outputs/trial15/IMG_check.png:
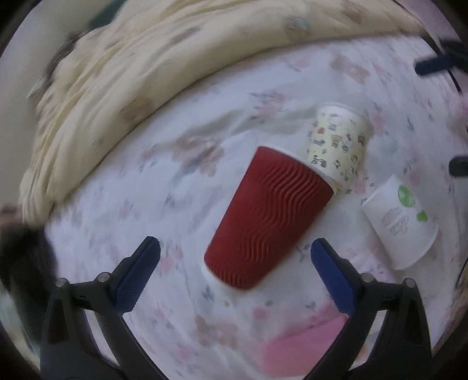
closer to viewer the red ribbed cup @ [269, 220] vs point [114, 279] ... point [114, 279]
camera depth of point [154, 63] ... 20.4 cm
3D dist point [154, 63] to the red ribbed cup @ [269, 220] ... 26.7 cm
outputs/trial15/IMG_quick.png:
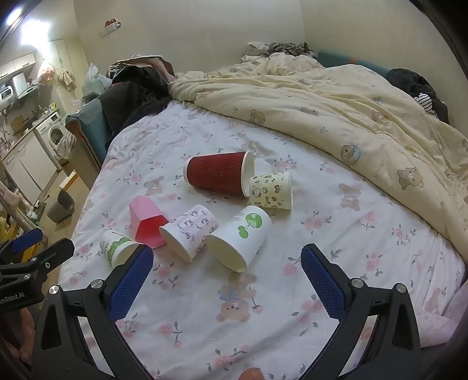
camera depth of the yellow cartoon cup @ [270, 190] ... 28.2 cm
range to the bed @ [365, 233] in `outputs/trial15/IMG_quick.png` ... 22.7 cm
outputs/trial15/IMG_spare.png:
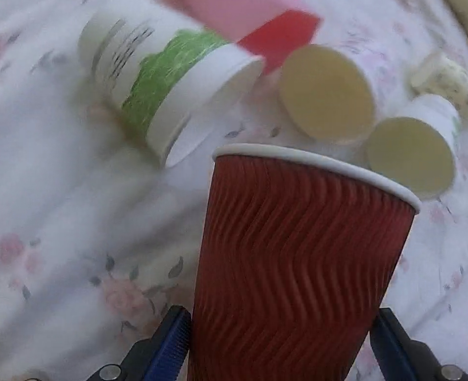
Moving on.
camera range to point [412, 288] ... 20.7 cm
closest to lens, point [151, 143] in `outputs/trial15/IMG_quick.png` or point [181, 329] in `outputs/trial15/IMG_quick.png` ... point [181, 329] in `outputs/trial15/IMG_quick.png`
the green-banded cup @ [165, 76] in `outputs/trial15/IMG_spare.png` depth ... 11.8 cm
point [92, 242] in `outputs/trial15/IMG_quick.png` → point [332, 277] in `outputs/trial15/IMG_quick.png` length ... 40.6 cm
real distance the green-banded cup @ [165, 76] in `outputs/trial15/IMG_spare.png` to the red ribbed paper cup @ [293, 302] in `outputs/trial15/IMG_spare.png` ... 9.9 cm
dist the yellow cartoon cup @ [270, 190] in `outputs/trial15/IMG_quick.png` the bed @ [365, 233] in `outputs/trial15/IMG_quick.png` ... 18.3 cm
